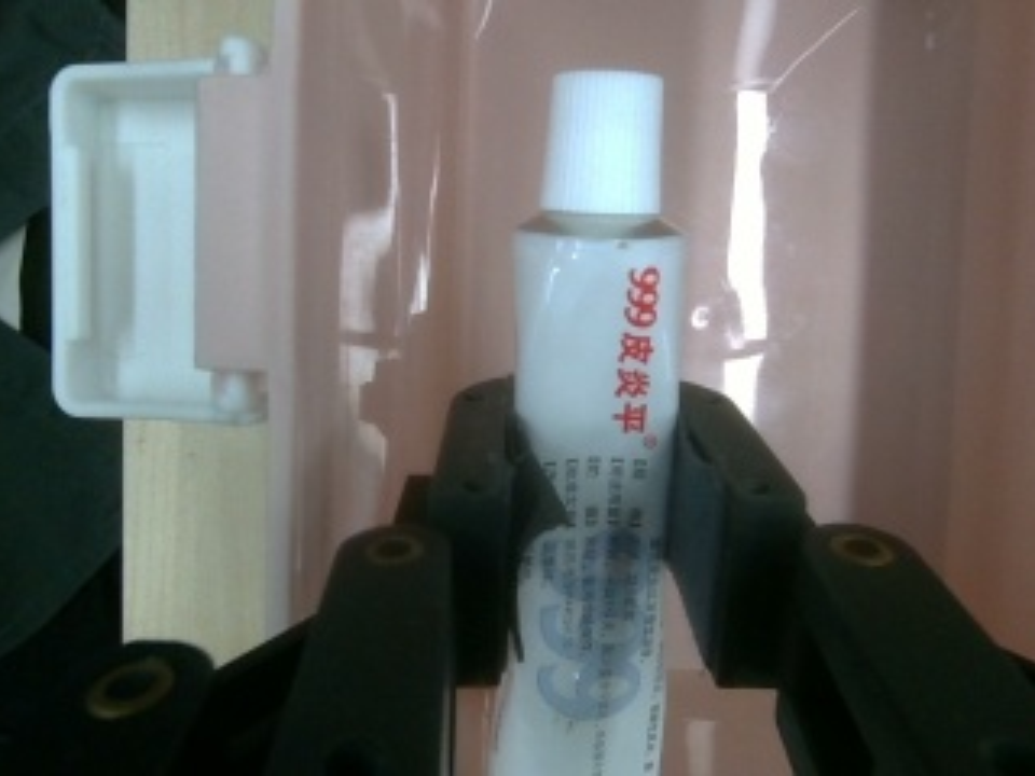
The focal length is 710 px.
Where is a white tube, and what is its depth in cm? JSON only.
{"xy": [596, 373], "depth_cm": 8.7}
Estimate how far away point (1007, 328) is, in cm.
18.6
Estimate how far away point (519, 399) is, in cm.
9.4
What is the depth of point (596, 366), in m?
0.09
